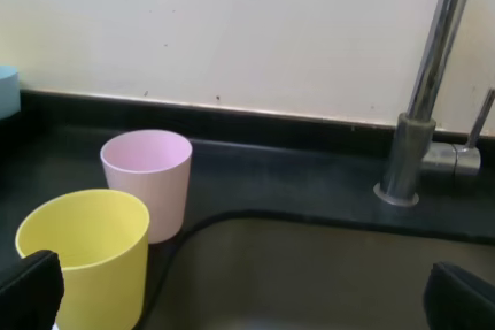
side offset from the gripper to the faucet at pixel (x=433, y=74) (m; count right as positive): 0.17
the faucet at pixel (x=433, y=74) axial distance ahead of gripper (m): 0.27
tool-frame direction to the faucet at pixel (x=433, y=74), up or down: down
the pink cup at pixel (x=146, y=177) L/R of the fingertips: left
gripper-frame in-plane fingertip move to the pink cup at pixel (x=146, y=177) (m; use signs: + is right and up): -0.08, -0.09
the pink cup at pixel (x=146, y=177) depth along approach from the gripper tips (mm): 172
